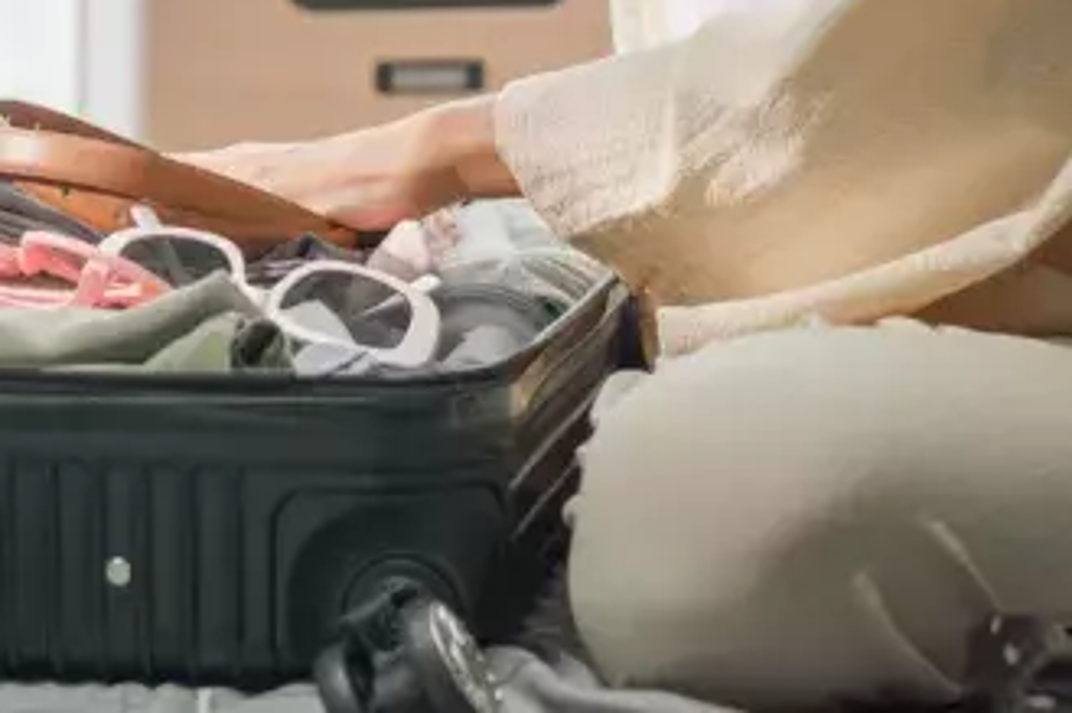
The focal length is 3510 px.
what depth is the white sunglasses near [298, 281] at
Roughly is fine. 1.5 metres.
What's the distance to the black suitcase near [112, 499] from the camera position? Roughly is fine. 1.4 metres.
